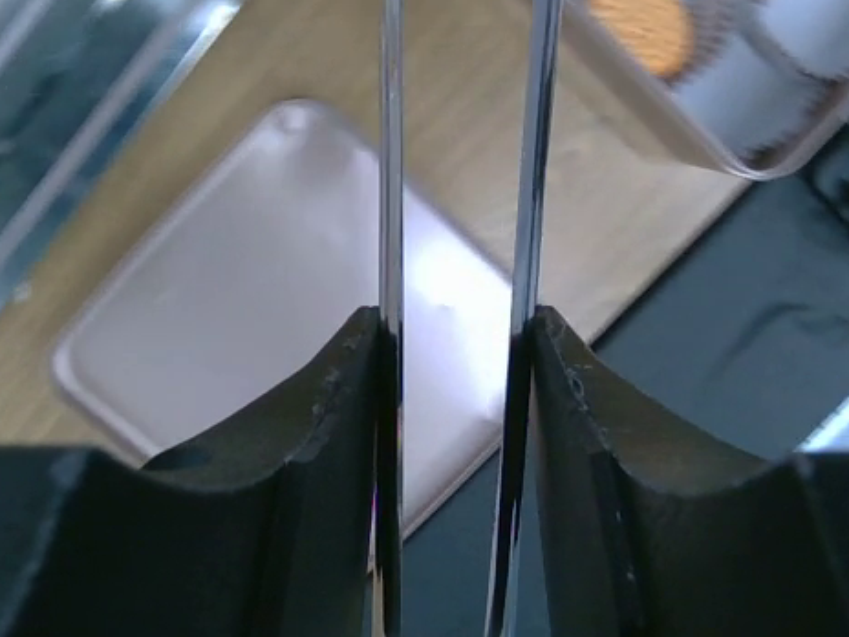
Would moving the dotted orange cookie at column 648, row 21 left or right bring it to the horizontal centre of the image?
Left.
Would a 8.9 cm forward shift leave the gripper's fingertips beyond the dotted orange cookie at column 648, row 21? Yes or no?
No.
